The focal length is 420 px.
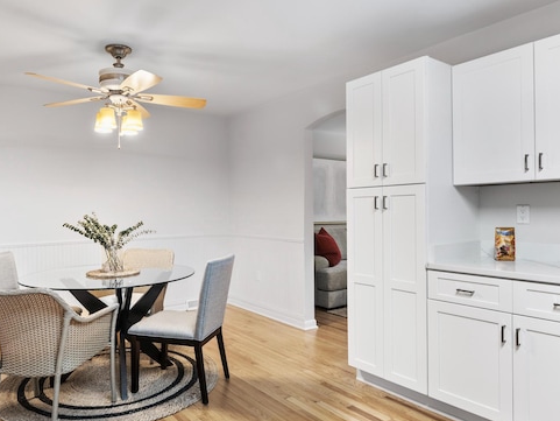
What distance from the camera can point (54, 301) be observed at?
201cm

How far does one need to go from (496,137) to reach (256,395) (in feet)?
7.13

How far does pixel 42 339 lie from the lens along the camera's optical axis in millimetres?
2063

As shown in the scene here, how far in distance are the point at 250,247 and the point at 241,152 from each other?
3.92 feet

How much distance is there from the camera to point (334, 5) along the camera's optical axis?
99.0 inches

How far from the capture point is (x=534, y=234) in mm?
2685

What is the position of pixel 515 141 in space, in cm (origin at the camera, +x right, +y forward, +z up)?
(133, 249, 39)

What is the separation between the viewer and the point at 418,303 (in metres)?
2.62

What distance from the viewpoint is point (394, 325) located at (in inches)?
108

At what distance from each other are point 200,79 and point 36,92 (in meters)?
1.70

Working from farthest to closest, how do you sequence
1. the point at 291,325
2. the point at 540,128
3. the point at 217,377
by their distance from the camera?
the point at 291,325
the point at 217,377
the point at 540,128

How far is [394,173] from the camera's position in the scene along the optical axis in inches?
108

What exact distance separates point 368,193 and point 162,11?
1745 mm

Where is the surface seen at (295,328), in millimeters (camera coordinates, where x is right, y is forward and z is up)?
(146, 4302, -1201)

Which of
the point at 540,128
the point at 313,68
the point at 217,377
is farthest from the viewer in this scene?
the point at 313,68

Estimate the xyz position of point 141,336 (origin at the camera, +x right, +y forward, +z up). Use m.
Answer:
(-0.88, 2.61, -0.80)

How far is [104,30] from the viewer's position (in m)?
2.73

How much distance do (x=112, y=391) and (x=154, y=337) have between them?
0.42 metres

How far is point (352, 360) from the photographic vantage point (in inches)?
118

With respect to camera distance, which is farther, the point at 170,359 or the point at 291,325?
the point at 291,325

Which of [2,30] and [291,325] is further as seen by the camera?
[291,325]

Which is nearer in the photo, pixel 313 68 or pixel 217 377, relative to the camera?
pixel 217 377

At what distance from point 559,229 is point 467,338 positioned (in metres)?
0.87
